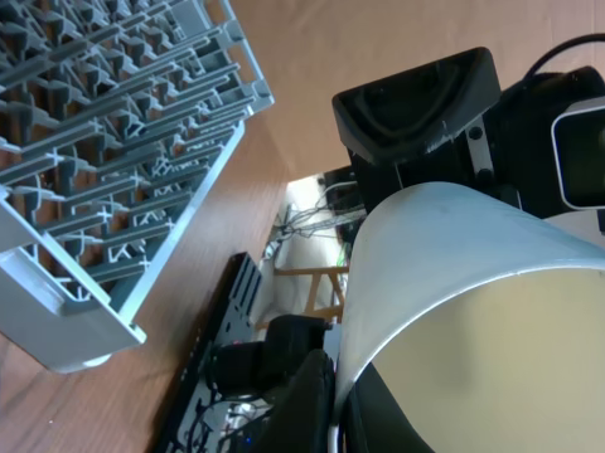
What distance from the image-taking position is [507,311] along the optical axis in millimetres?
117

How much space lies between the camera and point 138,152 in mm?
453

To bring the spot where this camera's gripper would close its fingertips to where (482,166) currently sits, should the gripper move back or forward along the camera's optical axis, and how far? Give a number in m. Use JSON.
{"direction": "forward", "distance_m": 0.087}

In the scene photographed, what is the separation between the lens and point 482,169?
18.2 centimetres

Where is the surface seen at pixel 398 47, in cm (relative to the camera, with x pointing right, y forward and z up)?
(18.1, 75.4, 33.6)

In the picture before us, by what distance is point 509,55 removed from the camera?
726 mm

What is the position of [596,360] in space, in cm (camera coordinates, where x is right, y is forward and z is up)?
(7.2, 9.4, -3.3)

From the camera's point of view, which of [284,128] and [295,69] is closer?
[295,69]

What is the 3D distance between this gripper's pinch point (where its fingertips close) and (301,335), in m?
0.371

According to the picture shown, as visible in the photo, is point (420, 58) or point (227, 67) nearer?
point (227, 67)

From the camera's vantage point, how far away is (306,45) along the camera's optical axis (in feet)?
2.571

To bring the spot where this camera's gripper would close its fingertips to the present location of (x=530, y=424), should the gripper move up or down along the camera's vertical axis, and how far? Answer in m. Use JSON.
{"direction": "down", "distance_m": 0.019}

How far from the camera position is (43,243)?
0.267 meters

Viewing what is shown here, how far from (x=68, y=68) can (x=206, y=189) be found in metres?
0.183

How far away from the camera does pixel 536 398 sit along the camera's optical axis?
0.348ft

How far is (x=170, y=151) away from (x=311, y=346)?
0.306 meters

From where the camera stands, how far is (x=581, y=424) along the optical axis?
0.311 ft

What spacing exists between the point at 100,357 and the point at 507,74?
0.789m

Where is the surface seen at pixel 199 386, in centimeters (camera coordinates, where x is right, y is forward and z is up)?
(-11.8, 48.3, -18.7)

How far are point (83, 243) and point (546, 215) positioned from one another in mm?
374

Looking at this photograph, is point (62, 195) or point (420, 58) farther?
point (420, 58)

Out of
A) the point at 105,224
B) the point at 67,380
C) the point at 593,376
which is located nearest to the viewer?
the point at 593,376

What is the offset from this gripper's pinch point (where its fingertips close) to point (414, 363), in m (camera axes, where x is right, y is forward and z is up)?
(0.029, 0.030, -0.009)

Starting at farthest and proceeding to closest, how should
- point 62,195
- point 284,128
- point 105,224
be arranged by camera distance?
point 284,128 → point 105,224 → point 62,195

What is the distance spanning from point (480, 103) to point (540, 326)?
3.00 inches

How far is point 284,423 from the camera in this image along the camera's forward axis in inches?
2.41

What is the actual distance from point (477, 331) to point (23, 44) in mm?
444
